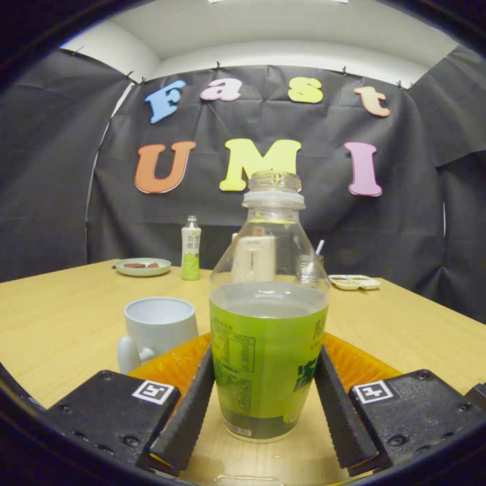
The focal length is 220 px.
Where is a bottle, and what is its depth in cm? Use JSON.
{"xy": [268, 277], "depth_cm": 9.7}
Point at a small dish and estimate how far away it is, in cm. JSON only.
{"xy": [136, 272], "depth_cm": 57.8}
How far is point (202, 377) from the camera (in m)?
0.088
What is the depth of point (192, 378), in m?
0.085
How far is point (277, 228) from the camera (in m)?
0.106
